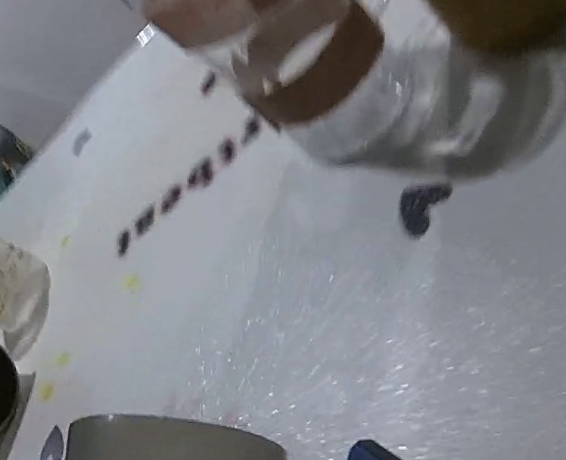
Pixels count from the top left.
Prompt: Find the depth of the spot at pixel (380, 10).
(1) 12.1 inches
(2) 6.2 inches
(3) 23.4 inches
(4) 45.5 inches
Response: 1

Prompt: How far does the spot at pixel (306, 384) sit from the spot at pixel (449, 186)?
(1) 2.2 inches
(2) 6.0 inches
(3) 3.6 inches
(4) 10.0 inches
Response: 3

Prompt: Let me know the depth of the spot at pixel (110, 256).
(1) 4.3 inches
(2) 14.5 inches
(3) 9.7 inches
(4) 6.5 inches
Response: 2

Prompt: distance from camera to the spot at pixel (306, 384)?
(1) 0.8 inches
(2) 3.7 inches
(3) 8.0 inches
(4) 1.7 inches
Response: 3

